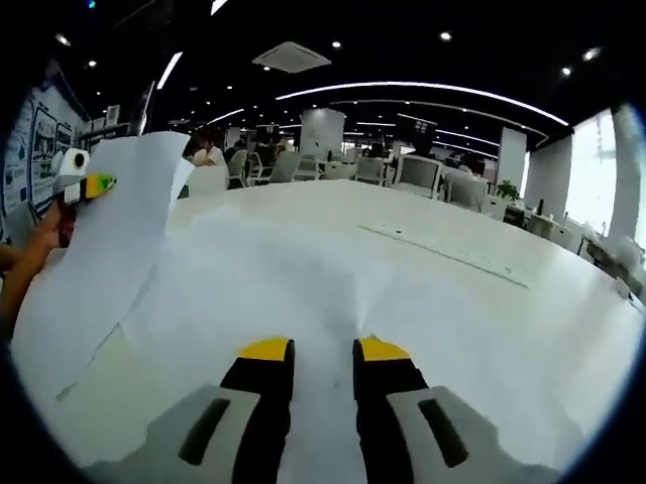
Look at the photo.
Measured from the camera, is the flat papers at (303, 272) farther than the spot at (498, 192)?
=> nope
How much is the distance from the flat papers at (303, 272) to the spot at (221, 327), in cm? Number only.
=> 9.7
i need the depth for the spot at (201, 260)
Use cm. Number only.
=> 20.7
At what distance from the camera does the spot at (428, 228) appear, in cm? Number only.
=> 37.7
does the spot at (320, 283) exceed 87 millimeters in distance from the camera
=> yep
